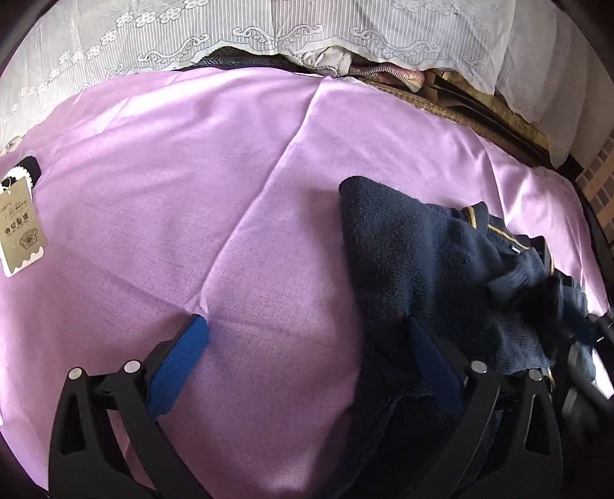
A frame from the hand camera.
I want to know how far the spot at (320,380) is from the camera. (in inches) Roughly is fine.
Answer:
around 4 inches
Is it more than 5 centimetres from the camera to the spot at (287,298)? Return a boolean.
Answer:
true
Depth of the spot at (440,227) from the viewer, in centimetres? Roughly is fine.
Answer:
around 14 centimetres
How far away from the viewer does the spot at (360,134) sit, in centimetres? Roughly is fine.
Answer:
around 22 centimetres
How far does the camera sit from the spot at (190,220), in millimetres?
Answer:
around 134 millimetres
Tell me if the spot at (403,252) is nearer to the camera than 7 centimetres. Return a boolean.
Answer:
false
